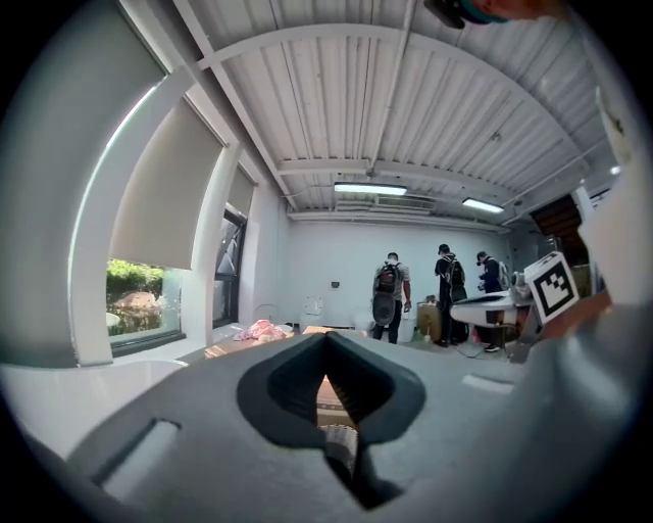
Is the surface at (324, 184) set back farther from the camera than the surface at (302, 297)? Answer: no
Is the surface at (256, 123) set back farther from the camera than the surface at (290, 148)? Answer: no
Is the surface at (395, 153) set back farther from the camera than the surface at (211, 197)? Answer: yes
